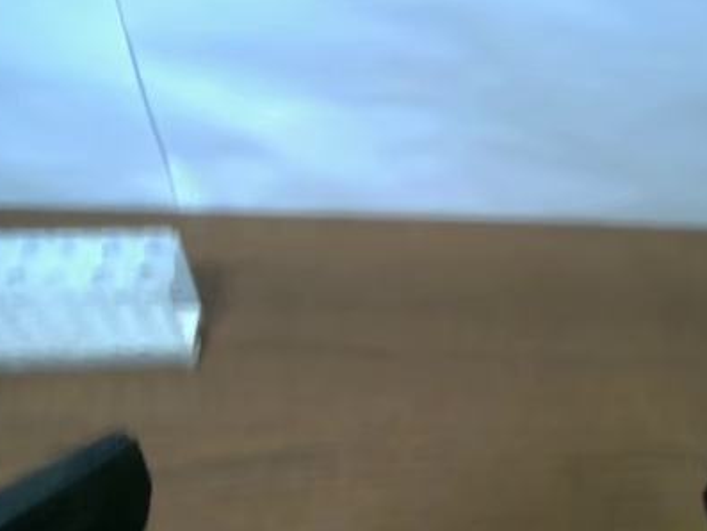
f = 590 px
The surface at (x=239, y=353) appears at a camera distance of 19.1 inches.
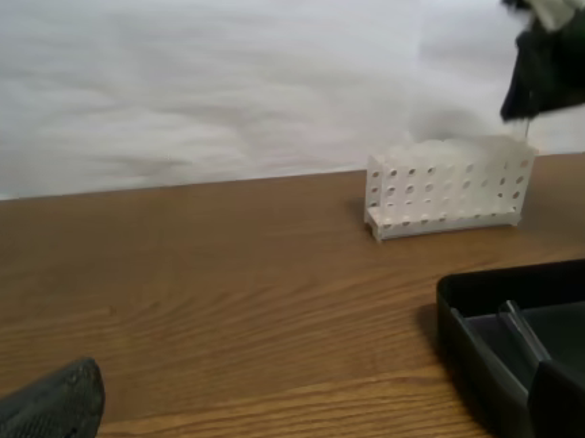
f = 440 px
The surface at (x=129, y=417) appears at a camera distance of 11.6 inches.
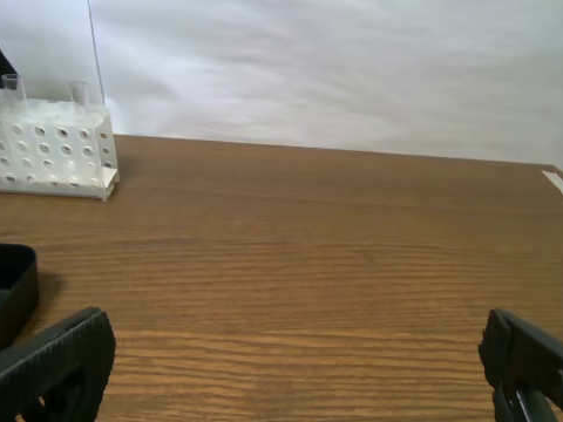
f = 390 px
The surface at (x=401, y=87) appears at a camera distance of 23.3 inches.
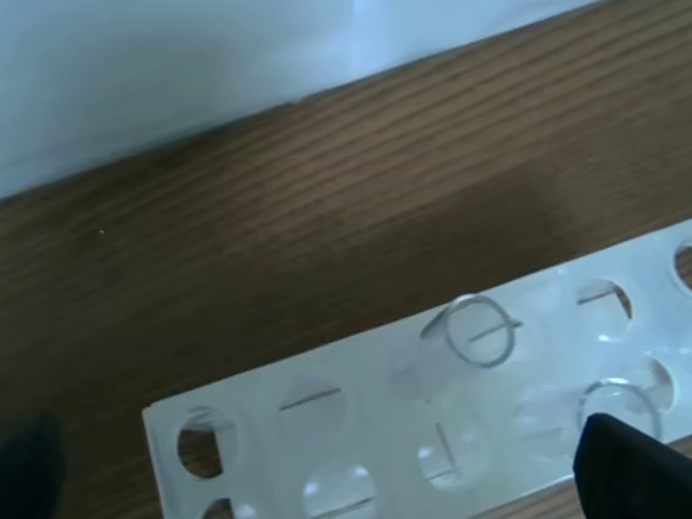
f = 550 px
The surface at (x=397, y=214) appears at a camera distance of 10.4 inches.
